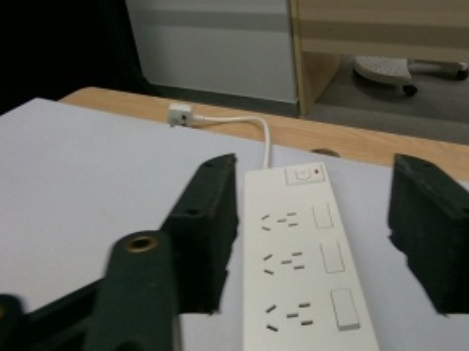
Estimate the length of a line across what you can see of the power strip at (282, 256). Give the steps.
Physical size ≈ 8.5 cm
Endpoints: (244, 256), (352, 256)
Apparent size = 352 − 244 = 108 px
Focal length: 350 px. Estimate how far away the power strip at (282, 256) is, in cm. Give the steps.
Distance from the camera = focal length × physical size / apparent size = 350 × 8.5 / 108 = 27.5 cm
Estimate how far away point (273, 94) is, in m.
1.665
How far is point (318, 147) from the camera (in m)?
0.465
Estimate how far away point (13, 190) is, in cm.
42.2
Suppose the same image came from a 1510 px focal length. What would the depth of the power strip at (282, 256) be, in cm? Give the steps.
Distance from the camera = focal length × physical size / apparent size = 1510 × 8.5 / 108 = 118.8 cm
